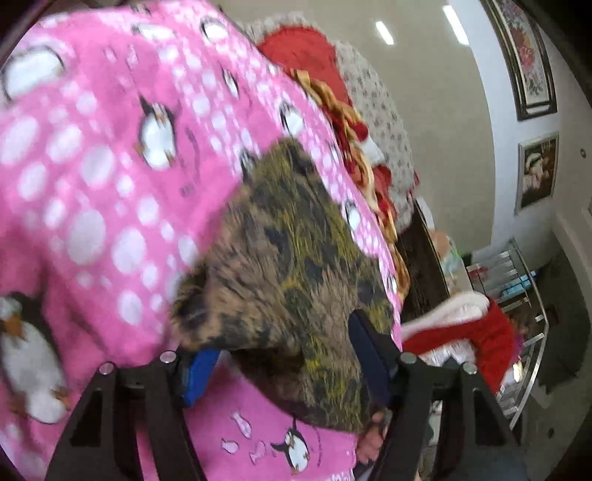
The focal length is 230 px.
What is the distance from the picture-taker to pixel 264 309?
133 millimetres

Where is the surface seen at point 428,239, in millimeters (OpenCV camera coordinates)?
(957, -90, 1306)

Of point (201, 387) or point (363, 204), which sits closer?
point (201, 387)

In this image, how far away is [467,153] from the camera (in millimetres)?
1089

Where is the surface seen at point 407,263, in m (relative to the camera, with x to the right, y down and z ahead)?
(0.800, 0.073, 1.338)

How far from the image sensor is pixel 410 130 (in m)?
1.084

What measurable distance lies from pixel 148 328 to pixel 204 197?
91mm

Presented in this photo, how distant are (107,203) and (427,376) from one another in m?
0.153

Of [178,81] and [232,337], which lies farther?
[178,81]

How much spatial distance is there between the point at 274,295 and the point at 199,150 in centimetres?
11.7

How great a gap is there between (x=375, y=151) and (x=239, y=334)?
1.039 m

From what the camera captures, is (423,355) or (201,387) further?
(423,355)

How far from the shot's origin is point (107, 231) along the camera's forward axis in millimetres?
78

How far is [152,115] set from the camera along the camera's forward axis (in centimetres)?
10.5

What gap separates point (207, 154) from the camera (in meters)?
0.151

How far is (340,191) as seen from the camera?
1.147 feet

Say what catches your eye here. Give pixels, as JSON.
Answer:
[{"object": "metal rack", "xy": [525, 295]}]

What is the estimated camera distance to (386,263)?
0.443 metres
